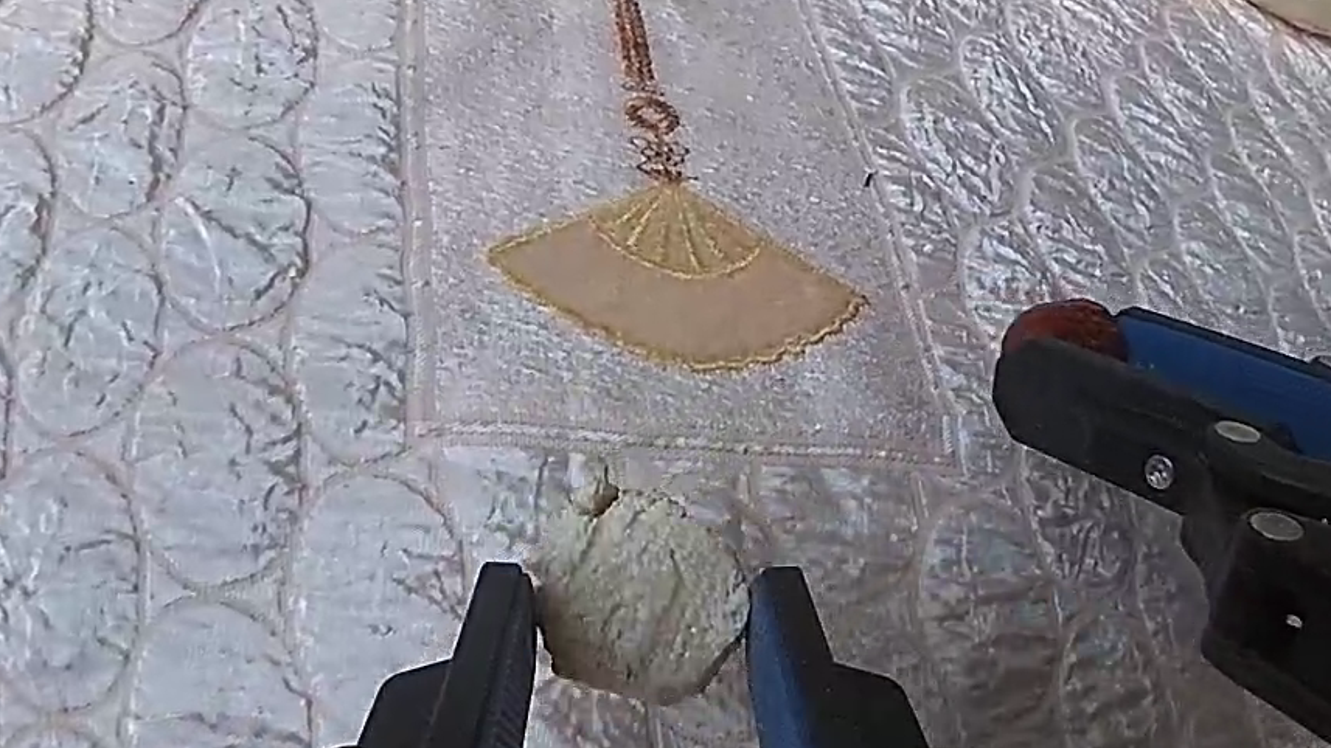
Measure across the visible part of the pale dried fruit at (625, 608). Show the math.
Physical span ~ 2.8 cm
Edges: (593, 688), (670, 498)
Apparent span = sqrt((670 - 593)**2 + (688 - 498)**2) = 205 px
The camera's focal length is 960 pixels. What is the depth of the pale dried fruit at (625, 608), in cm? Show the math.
Distance = focal length * physical span / apparent span = 960 * 2.8 / 205 = 13.1 cm
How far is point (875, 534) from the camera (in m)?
0.175
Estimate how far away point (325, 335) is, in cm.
16.7
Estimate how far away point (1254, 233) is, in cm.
24.7
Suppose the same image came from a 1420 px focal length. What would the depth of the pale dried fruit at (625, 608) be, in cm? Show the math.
Distance = focal length * physical span / apparent span = 1420 * 2.8 / 205 = 19.4 cm
